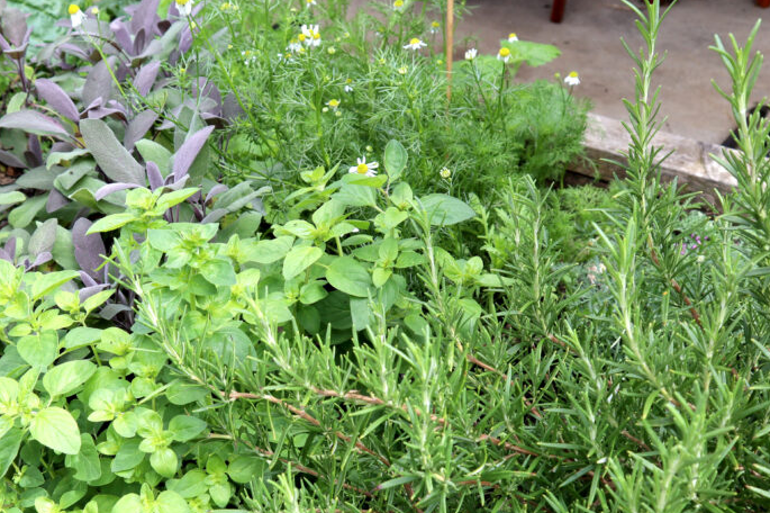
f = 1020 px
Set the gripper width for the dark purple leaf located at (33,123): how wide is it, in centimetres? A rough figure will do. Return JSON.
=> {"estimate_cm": 2}
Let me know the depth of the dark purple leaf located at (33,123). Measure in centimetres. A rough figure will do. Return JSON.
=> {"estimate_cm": 92}
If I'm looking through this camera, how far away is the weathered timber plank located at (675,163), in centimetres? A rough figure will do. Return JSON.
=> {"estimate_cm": 103}
